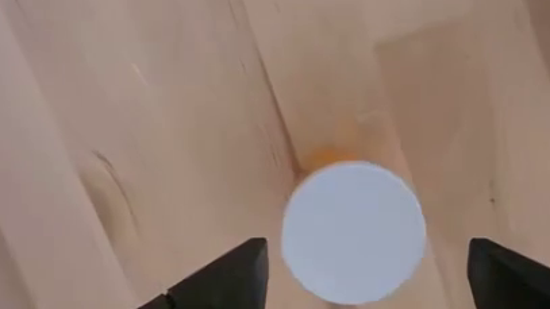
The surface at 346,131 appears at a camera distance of 19.3 cm.
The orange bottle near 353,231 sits 13.5 cm from the camera.
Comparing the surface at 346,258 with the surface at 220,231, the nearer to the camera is the surface at 346,258.
